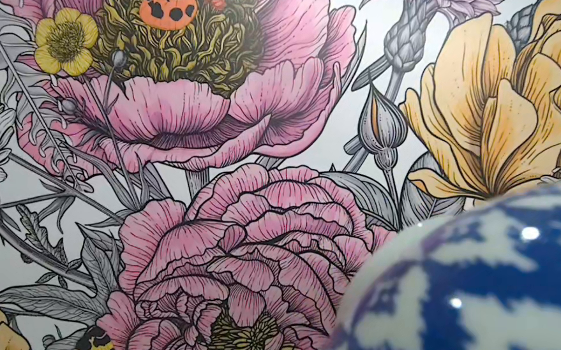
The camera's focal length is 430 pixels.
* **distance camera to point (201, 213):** 43.5 cm
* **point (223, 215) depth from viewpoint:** 43.4 cm
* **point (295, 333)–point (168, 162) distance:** 20.7 cm
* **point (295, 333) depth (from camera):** 44.5 cm
